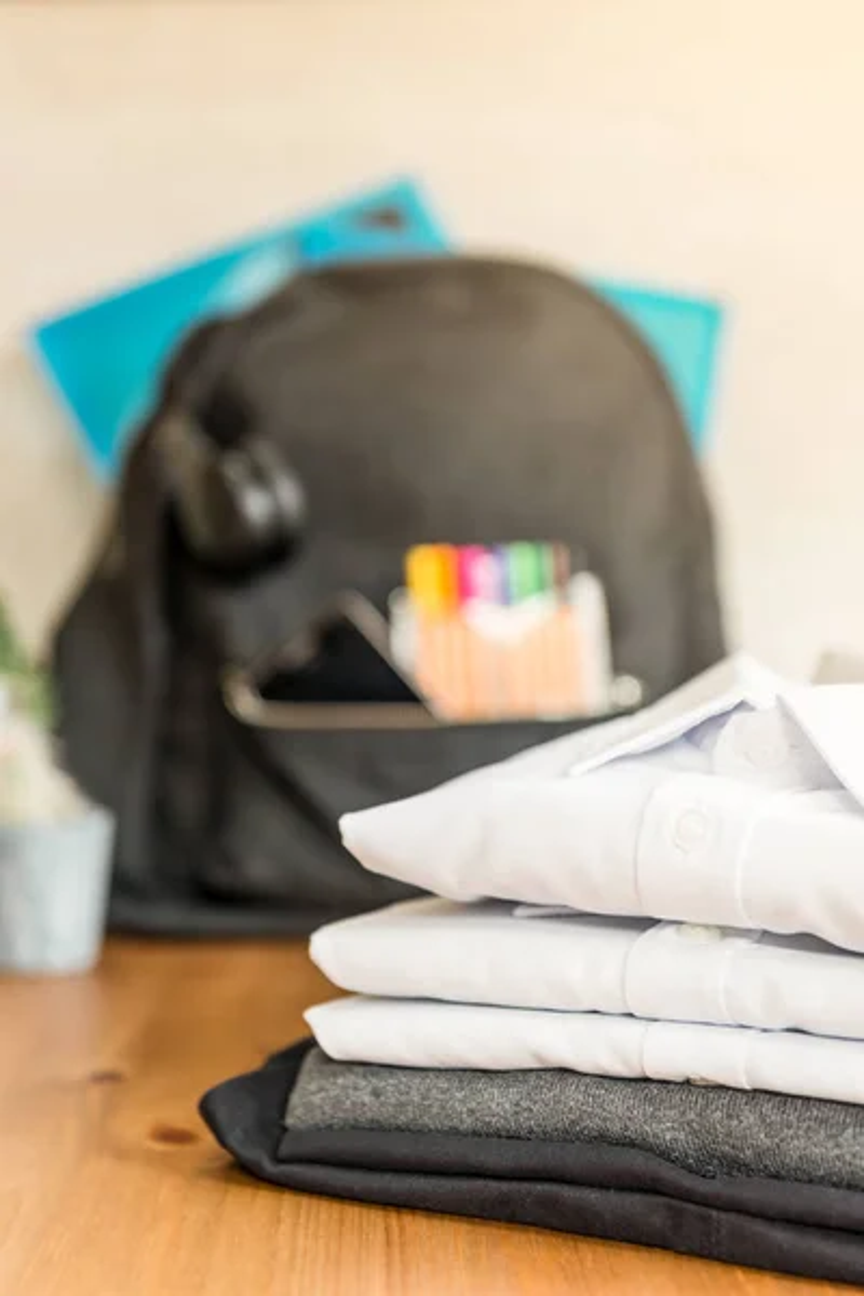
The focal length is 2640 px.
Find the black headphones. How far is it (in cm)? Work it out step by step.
Position in the image: (230, 487)
Endpoints: (178, 394), (266, 564)
Apparent size = sqrt((266 - 178)^2 + (564 - 394)^2) = 191 px
Actual size ≈ 8.9 cm
Distance from the camera = focal length * actual size / apparent size = 2640 * 8.9 / 191 = 123.0 cm
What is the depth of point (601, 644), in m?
1.238
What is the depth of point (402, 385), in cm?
126.3
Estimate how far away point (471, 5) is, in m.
1.489
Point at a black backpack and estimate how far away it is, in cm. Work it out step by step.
Position in the image: (379, 484)
Endpoints: (113, 919), (605, 303)
Apparent size = sqrt((605 - 113)^2 + (919 - 303)^2) = 788 px
Actual size ≈ 37.4 cm
Distance from the camera = focal length * actual size / apparent size = 2640 * 37.4 / 788 = 125.3 cm
